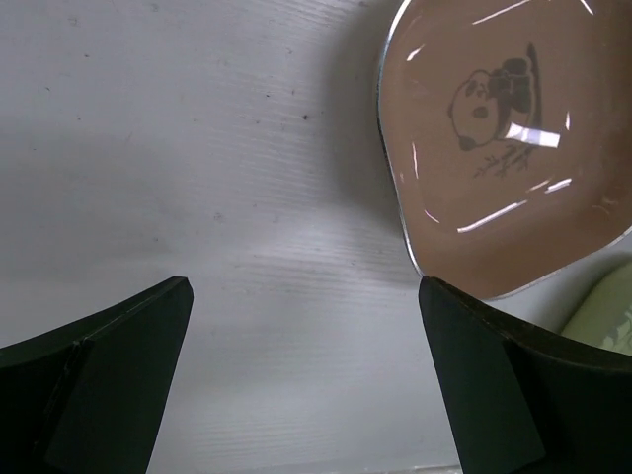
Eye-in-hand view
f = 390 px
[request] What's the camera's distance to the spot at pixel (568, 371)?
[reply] Estimated at 63 mm.
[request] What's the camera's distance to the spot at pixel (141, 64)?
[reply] I'd say 135 mm.
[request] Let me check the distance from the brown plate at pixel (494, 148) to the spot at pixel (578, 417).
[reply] Just about 153 mm.
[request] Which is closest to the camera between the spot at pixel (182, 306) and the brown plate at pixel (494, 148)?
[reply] Should be the spot at pixel (182, 306).
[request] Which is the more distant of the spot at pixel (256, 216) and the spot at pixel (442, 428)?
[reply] The spot at pixel (442, 428), it's more distant.
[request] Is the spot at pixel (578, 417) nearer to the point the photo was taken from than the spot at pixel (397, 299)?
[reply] Yep
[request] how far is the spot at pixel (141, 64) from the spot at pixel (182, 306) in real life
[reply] Straight line: 87 mm.
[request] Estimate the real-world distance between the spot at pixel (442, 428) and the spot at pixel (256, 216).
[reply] Around 197 mm.
